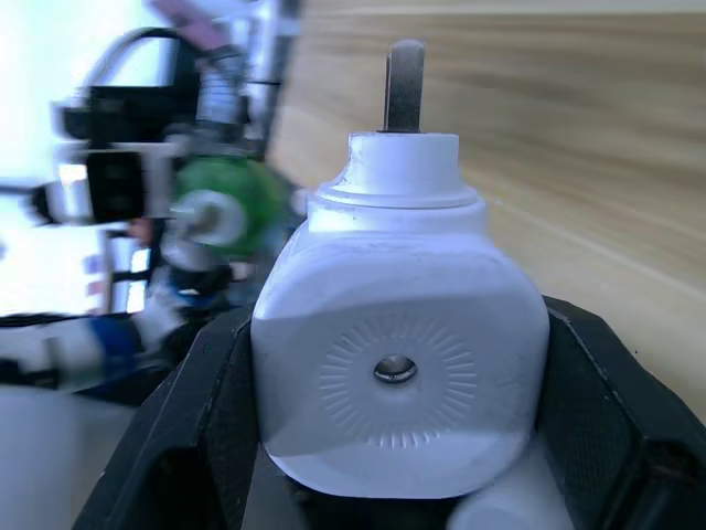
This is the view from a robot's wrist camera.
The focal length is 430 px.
Input: To grasp the bottle seen at (400, 331), what opening width is needed in cm? Answer in a sentence.
Output: A gripper closing on the bottle seen at (400, 331) needs an opening of about 4.5 cm.
Input: How big is the bottle seen at (400, 331) along its longest side in cm? Answer in a sentence.
Output: The true length of the bottle seen at (400, 331), not its pixel size, is 9.1 cm.
Input: What's the range from the camera to the bottle seen at (400, 331) in cm? Answer in a sentence.
Output: Along the camera's viewing axis, the bottle seen at (400, 331) is 7.7 cm out.
